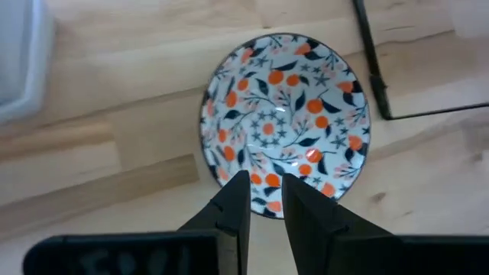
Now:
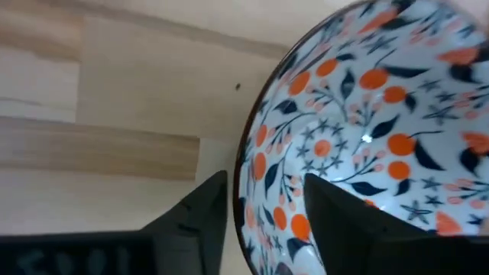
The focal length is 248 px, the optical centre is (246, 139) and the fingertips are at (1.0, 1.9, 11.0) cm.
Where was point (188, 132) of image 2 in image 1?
[185, 152]
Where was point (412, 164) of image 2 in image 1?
[326, 114]
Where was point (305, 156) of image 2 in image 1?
[260, 138]
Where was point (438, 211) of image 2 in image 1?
[348, 136]
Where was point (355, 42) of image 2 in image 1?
[246, 66]
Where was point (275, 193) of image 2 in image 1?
[248, 166]
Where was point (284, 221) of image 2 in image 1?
[259, 180]
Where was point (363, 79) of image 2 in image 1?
[270, 80]
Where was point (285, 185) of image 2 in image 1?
[254, 159]
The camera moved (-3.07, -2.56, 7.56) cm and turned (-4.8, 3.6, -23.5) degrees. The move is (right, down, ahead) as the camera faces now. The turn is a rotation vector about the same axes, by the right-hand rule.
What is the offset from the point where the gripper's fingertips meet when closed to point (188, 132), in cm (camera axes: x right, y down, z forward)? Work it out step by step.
In image 1: (185, 152)
Lens distortion: small
Corrected for the turn = (185, 152) rotated by (4.8, -3.6, 23.5) degrees = (173, 103)
Shift in y = 103 - 132 = -29 px
Pixels from centre = 103 - 139 = -36 px
Depth = (focal length * move down - pixels from centre * move ahead) / shift = (248 * (-2.56) - (-36) * 7.56) / (-29) = (-634.88 - (-272.16)) / (-29) = -362.72 / (-29) = 12.5 cm
Right of the camera = (x - centre x) * depth / focal length = (188 - 246) * 12.5 / 248 = -2.9 cm
Down from the camera = (y - centre y) * depth / focal length = (132 - 139) * 12.5 / 248 = -0.4 cm
Offset = (right, down, depth) - fingertips = (-2.9, -0.4, 12.5) - (1.0, 1.9, 11.0) = (-3.9, -2.3, 1.5) cm
Between the fingers? no
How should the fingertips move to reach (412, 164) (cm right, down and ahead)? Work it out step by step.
In image 1: (326, 114)
Lens distortion: small
Corrected for the turn = (326, 114) rotated by (4.8, -3.6, 23.5) degrees = (317, 125)
Shift in x = 317 - 412 = -95 px
Pixels from centre = 317 - 246 = 71 px
Depth = (focal length * move right - pixels from centre * move ahead) / shift = (248 * (-3.07) - 71 * 7.56) / (-95) = (-761.36 - 536.76) / (-95) = -1298.12 / (-95) = 13.7 cm
Right of the camera = (x - centre x) * depth / focal length = (412 - 246) * 13.7 / 248 = 9.2 cm
Down from the camera = (y - centre y) * depth / focal length = (164 - 139) * 13.7 / 248 = 1.4 cm
Offset = (right, down, depth) - fingertips = (9.2, 1.4, 13.7) - (1.0, 1.9, 11.0) = (8.2, -0.5, 2.7) cm
Between the fingers? no
